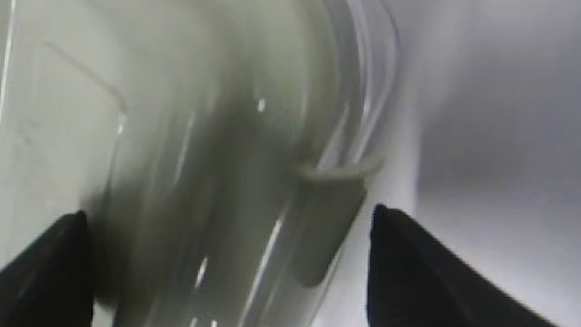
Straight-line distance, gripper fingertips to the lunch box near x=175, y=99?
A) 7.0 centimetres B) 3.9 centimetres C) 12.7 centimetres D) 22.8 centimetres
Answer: B)
